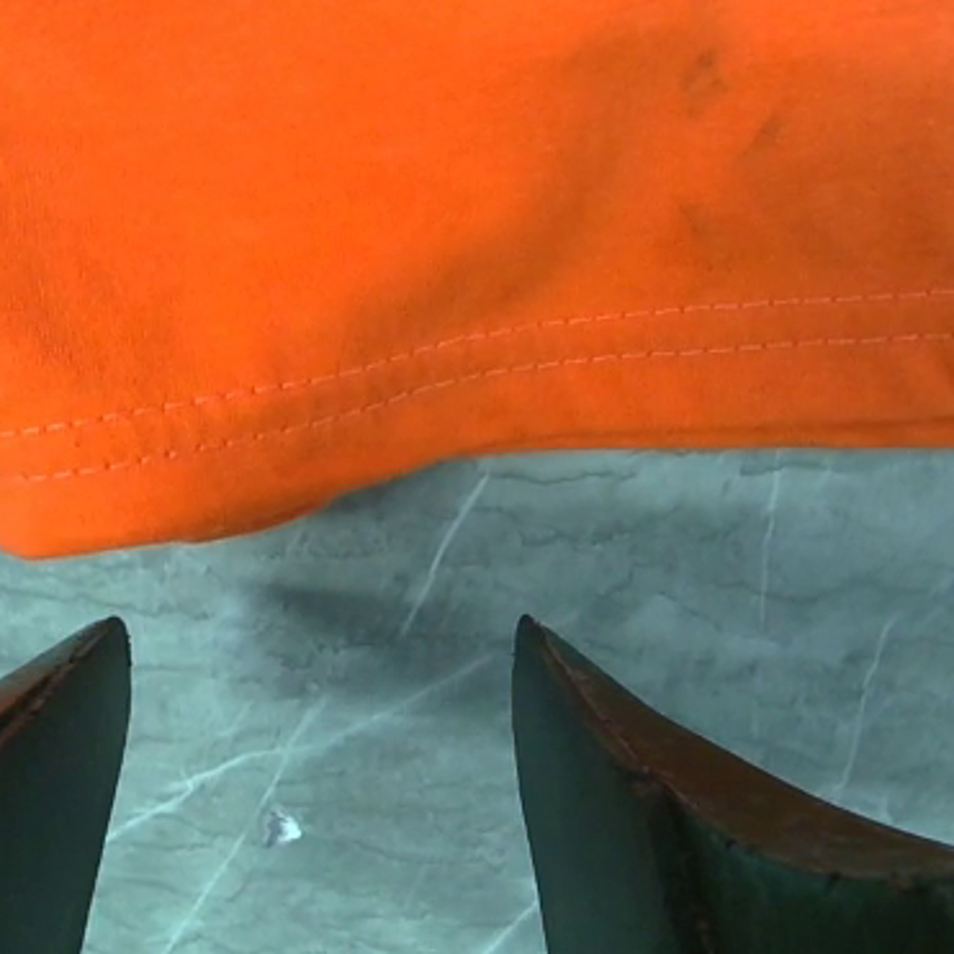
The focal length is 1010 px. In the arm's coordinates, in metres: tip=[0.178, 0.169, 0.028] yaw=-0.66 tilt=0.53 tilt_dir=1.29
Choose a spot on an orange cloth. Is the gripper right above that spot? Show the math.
Orange cloth: pixel (204, 222)
Going straight down, the gripper lands at: (347, 592)
Error right in the picture ≈ -0.014 m
Error up in the picture ≈ 0.060 m
Picture right, in the arm's axes = (cos(yaw), sin(yaw)) = (cos(-0.66), sin(-0.66)) = (0.790, -0.613)
Picture up, in the arm's axes = (-sin(yaw), cos(yaw)) = (0.613, 0.790)
Move = error right × picture right + error up × picture up = -0.014 × (0.790, -0.613) + 0.060 × (0.613, 0.790) = (0.026, 0.056) m
Goal = tip + move = (0.178, 0.169) + (0.026, 0.056) = (0.204, 0.225) m
Length of the move = √(0.026² + 0.056²) = 0.062 m
Lined up (within 0.02 m)? 0.062 ≥ 0.02, so no
